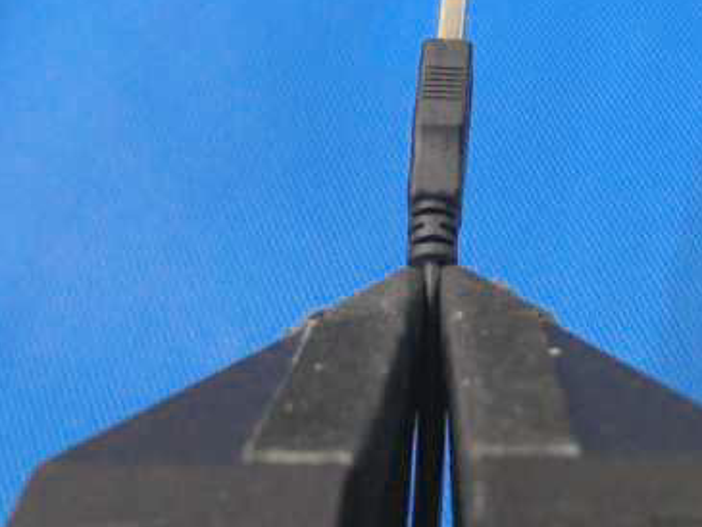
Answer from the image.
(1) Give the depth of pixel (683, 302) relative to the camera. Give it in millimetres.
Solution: 241 millimetres, roughly.
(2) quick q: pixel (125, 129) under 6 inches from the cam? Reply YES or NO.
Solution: NO
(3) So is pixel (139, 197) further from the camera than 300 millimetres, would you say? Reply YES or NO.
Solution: NO
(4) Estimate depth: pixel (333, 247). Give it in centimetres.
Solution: I'd say 25.1 centimetres.
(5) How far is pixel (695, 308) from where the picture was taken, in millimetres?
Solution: Depth: 240 millimetres.
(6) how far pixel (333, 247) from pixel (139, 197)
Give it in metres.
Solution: Somewhere around 0.041 metres.
